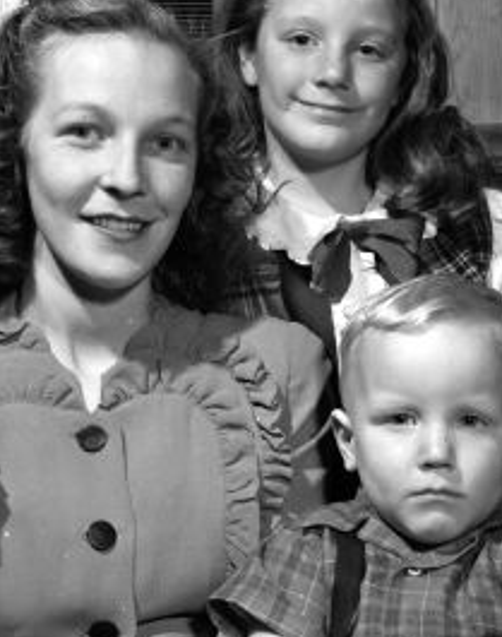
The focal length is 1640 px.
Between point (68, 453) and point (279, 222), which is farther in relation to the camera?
point (279, 222)

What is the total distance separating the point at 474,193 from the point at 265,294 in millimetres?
354

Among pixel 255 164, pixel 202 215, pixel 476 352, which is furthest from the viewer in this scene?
pixel 255 164

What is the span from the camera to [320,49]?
222 centimetres

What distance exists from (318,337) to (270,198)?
1.09 ft

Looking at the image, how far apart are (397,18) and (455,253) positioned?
1.09 feet

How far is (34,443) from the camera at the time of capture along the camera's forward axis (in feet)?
5.36

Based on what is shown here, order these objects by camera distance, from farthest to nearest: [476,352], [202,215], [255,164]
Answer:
[255,164] → [202,215] → [476,352]

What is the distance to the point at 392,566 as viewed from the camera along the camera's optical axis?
5.16 ft

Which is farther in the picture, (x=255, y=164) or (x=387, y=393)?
(x=255, y=164)

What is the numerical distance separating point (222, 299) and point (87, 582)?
1.49 feet

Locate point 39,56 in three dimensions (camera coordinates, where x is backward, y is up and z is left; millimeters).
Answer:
(-1707, 269, 218)

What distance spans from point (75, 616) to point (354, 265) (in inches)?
30.4

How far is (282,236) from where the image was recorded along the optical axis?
221 centimetres

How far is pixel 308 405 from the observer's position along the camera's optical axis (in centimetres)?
180

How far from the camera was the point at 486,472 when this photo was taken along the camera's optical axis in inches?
60.7

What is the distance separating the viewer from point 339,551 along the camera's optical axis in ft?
5.16

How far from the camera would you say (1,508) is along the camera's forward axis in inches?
63.5

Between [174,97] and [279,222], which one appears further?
[279,222]

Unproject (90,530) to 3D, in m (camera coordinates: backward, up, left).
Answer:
(-1.61, -0.21, 0.16)

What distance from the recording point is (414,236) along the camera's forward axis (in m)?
2.20

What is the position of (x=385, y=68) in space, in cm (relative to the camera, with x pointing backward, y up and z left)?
(-226, 34, -18)

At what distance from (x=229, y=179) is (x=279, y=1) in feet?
1.53
